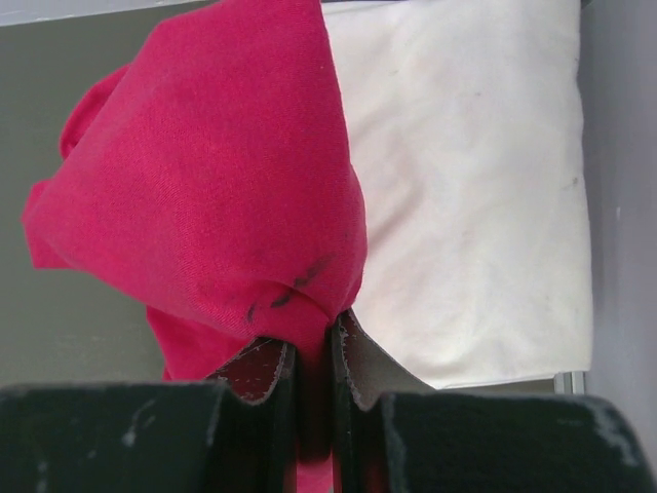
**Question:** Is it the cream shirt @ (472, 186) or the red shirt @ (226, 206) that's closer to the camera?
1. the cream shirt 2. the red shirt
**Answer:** 2

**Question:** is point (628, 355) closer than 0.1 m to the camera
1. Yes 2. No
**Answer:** 2

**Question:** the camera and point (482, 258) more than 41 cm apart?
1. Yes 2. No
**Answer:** 2

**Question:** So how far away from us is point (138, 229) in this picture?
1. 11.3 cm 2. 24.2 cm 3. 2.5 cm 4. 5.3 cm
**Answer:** 1

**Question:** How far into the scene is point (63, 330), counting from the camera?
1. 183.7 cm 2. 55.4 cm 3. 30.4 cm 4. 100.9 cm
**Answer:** 3

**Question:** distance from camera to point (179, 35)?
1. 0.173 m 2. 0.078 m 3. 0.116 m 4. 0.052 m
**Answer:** 3

